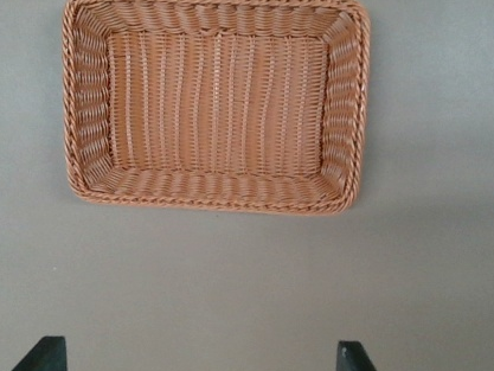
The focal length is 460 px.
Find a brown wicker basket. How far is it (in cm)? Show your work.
Position in the image: (212, 98)
Edge pixels: (64, 94), (365, 106)
Apparent size = √((365 - 64)² + (106 - 94)²) = 301 px
Physical size ≈ 34.5 cm
Distance = focal length × physical size / apparent size = 460 × 34.5 / 301 = 52.7 cm
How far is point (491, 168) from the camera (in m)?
0.583
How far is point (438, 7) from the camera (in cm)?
55.1
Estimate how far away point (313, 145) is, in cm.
58.1
